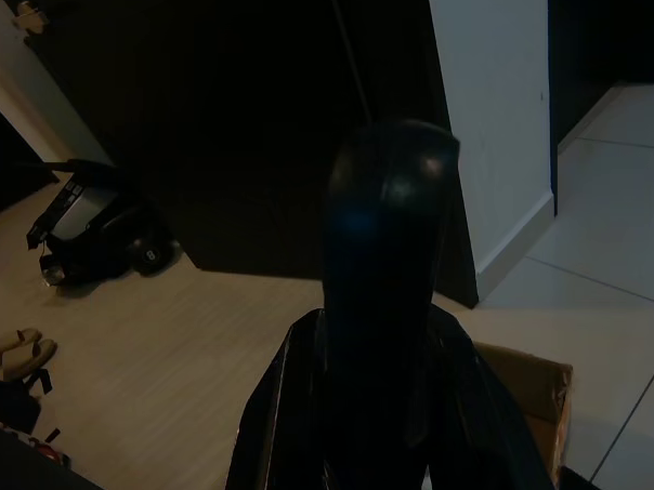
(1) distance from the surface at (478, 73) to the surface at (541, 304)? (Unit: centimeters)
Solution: ~49.5 cm
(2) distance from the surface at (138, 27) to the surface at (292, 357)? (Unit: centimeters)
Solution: ~97.0 cm
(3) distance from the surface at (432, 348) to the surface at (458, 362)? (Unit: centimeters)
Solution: ~0.6 cm
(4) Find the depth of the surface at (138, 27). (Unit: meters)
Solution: The surface at (138, 27) sits about 0.856 m away.
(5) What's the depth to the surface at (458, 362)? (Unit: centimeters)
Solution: Around 7.5 cm.
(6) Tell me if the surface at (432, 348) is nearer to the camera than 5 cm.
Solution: nope
